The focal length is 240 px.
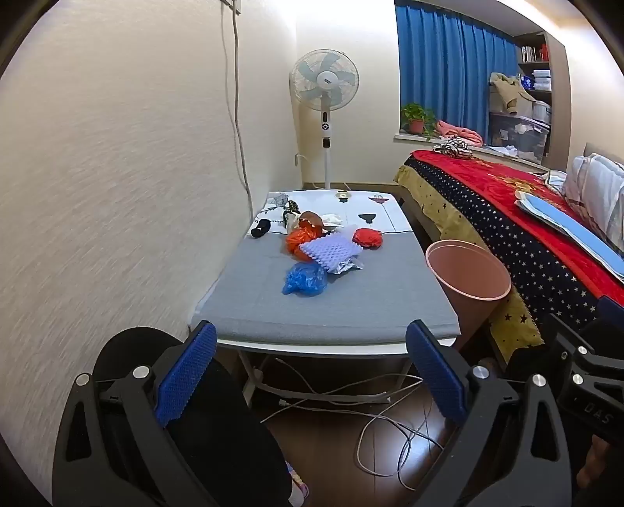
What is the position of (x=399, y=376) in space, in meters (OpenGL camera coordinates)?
(0.197, -0.276, -0.469)

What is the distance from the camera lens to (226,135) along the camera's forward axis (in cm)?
50.0

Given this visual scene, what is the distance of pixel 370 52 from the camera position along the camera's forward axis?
1.296 m

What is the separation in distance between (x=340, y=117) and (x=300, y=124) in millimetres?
308

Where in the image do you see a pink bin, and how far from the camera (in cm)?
(468, 281), 60.9 cm

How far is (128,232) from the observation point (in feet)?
0.779

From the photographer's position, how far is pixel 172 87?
10.63 inches

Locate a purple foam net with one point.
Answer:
(332, 250)

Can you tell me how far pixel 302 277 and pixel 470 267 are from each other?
505 millimetres

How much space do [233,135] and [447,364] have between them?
2.105ft

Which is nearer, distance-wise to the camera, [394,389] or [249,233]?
[394,389]

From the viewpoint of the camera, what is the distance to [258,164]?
0.773m

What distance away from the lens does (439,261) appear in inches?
24.08

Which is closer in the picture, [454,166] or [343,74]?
[454,166]

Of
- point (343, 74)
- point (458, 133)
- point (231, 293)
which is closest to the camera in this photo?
point (231, 293)

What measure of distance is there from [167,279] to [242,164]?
42.2cm

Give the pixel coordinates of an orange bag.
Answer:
(299, 237)

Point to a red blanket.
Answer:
(527, 218)

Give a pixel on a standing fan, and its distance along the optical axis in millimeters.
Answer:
(325, 90), 1238 millimeters

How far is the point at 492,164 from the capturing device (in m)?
1.104

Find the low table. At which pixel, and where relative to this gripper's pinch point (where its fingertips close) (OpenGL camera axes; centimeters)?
[351, 312], offset (6.7, -6.5, -27.3)

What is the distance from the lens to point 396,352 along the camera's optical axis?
1.106 ft

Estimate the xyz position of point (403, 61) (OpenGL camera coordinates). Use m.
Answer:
(0.927, 1.990, -1.739)
